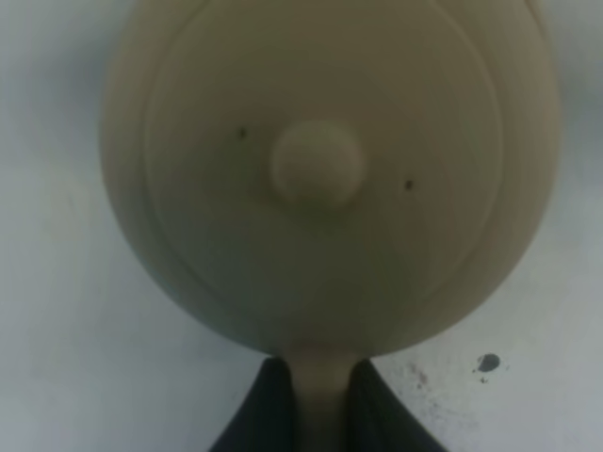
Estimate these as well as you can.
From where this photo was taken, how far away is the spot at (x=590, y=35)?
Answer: Estimated at 14.7 cm.
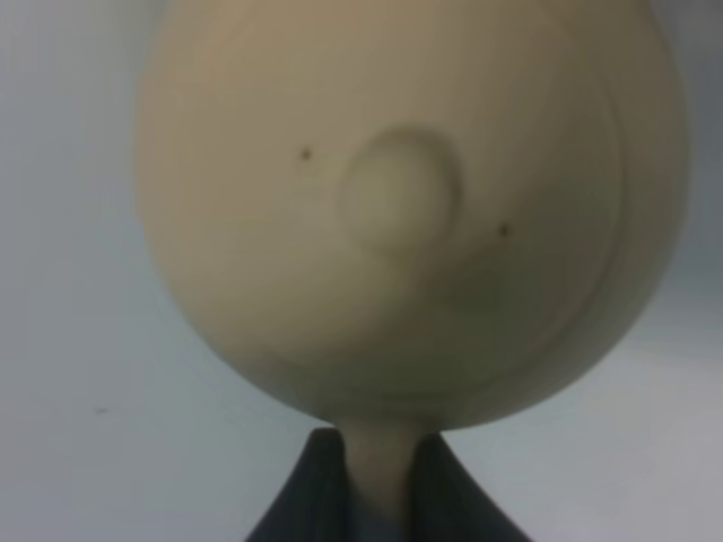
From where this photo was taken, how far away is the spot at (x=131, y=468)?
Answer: Estimated at 22.9 cm.
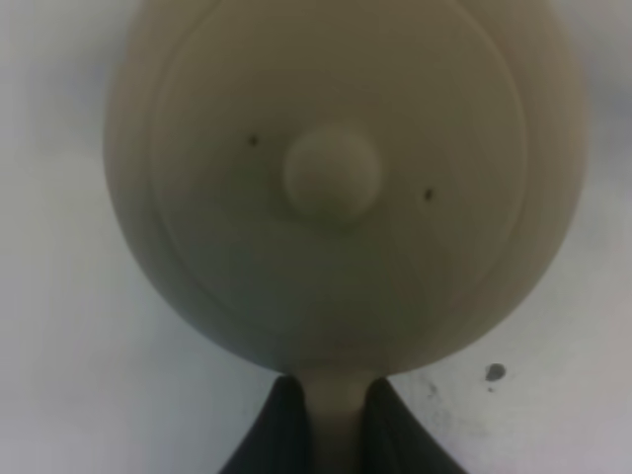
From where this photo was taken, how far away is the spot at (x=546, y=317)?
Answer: Estimated at 18.2 cm.
